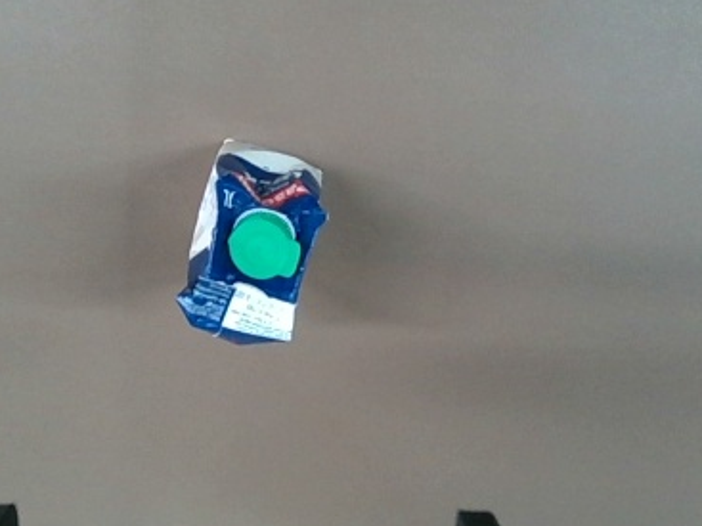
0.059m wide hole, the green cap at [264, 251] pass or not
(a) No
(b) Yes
(b) Yes

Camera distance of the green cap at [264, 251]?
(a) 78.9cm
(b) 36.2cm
(b) 36.2cm

